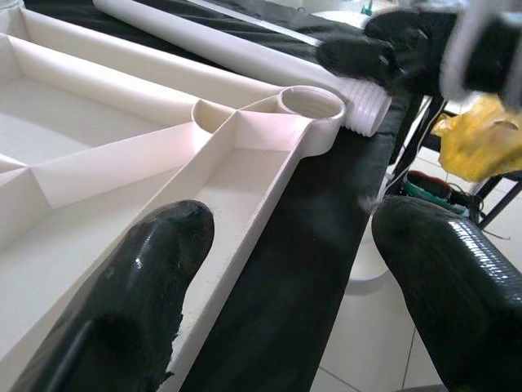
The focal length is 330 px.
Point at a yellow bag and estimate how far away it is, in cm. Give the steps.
Location: (481, 143)
Edge pixels: (472, 108), (491, 175)
Size in pixels = √((491 - 472)² + (175 - 108)²) = 70 px
Physical size ≈ 20.8 cm
Depth = focal length × physical size / size in pixels = 330 × 20.8 / 70 = 98.1 cm
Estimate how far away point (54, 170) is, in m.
0.185
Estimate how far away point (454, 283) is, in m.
0.064
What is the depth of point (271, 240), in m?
0.203
